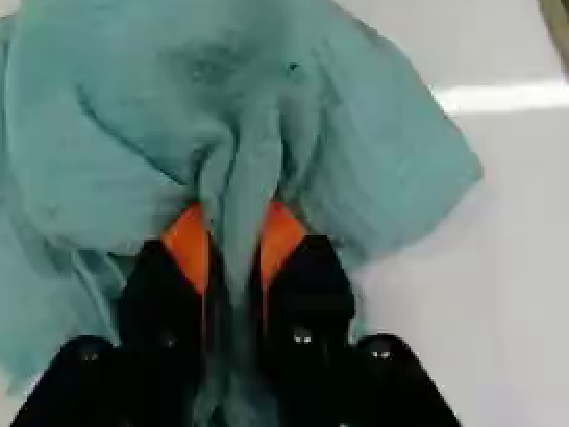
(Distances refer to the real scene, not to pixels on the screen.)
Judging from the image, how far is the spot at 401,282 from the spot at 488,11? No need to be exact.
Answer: Estimated: 5 inches.
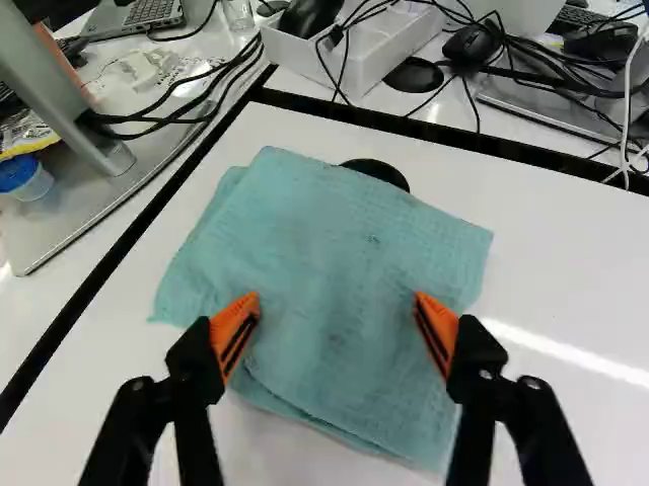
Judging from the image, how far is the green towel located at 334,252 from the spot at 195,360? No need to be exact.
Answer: Estimated: 5 inches.
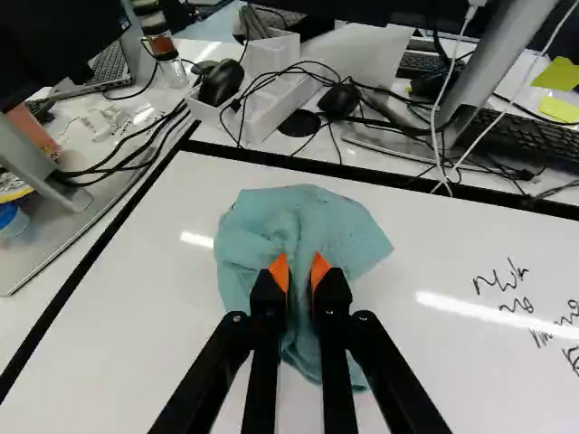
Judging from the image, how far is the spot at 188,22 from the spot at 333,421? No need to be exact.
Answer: Estimated: 150 inches.
